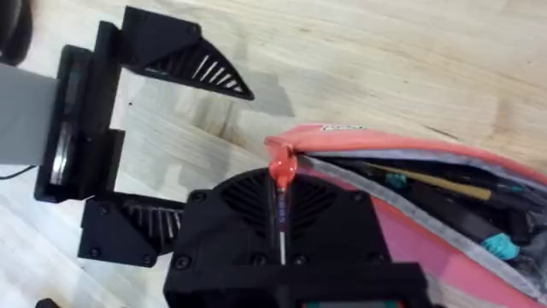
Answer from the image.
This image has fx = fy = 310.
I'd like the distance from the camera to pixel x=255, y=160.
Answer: Maybe 13.5 in.
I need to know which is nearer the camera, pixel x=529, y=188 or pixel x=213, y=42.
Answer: Pixel x=529, y=188 is closer to the camera.
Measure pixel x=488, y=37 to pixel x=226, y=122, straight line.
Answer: They're about 10.6 in apart.
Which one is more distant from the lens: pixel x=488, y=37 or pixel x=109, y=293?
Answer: Pixel x=109, y=293 is farther.
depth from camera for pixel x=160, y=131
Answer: Estimated at 15.3 in.
